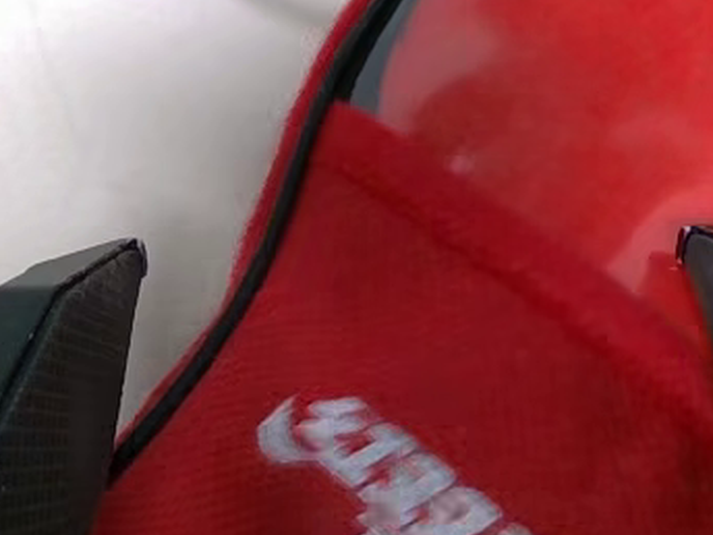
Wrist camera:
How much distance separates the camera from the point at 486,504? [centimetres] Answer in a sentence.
In this image, the depth of the point at 486,504 is roughly 9.5cm.
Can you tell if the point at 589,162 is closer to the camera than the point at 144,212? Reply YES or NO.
YES
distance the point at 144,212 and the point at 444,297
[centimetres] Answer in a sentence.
Between the point at 144,212 and the point at 444,297, the distance is 6.1cm.
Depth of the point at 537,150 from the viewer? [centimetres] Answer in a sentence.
The point at 537,150 has a depth from the camera of 10.7cm.
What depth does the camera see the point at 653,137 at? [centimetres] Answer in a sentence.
The range from the camera to the point at 653,137 is 10.8cm.
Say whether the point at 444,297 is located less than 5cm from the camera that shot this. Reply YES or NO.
NO
